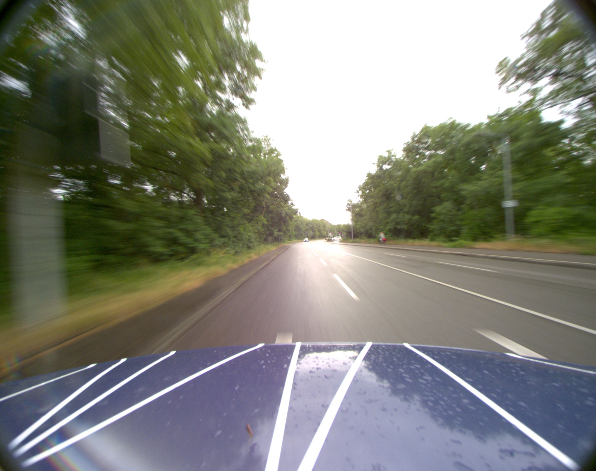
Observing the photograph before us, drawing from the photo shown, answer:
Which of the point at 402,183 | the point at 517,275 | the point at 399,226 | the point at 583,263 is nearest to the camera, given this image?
the point at 517,275

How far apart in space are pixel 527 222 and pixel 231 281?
22013 millimetres

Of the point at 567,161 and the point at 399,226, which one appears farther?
the point at 399,226

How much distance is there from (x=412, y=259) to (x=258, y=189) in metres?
10.7

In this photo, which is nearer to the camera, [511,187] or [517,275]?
[517,275]

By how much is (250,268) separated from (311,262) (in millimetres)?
4286

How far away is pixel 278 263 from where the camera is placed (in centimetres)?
1290

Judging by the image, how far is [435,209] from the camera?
83.0ft

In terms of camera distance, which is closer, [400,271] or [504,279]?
[504,279]

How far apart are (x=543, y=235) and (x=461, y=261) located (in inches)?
252

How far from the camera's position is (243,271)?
383 inches

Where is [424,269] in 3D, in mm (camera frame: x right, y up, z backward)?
(5667, -1419, -9487)

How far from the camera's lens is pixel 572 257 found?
9.98m

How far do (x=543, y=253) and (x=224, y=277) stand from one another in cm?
1671

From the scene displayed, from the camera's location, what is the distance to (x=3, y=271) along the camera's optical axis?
3.84 m

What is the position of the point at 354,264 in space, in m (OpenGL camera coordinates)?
(3.18, -1.50, -12.02)

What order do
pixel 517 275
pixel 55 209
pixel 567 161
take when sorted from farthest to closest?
pixel 567 161, pixel 517 275, pixel 55 209

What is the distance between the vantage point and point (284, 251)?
23.0 m

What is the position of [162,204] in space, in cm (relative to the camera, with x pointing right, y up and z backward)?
(-823, 201, -1263)

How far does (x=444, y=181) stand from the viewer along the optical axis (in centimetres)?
2242

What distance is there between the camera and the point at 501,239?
16.1m

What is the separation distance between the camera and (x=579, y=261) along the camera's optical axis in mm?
9177

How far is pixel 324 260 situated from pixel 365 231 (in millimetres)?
28835
